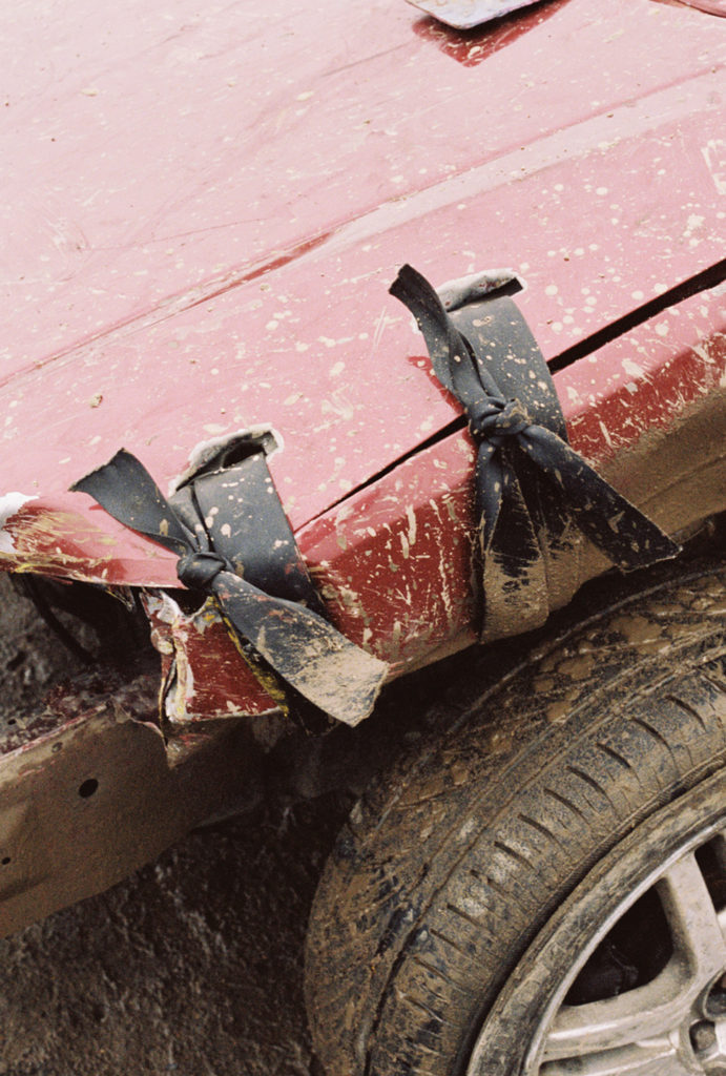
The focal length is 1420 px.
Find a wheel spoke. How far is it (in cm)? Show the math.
Location: (623, 1019)
Opposite edges: (544, 1049), (690, 992)
Size in pixels = √((690 − 544)² + (1049 − 992)²) = 157 px
Physical size ≈ 12.3 cm
Distance from the camera = focal length × physical size / size in pixels = 1420 × 12.3 / 157 = 111.2 cm
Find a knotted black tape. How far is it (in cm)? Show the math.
Location: (523, 440)
Opposite edges: (410, 266), (623, 570)
Size in pixels = √((623 − 410)² + (570 − 266)²) = 371 px
Physical size ≈ 23.8 cm
Distance from the camera = focal length × physical size / size in pixels = 1420 × 23.8 / 371 = 91.1 cm
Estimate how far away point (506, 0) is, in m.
1.226
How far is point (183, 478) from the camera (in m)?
0.920
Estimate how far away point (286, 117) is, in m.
1.194
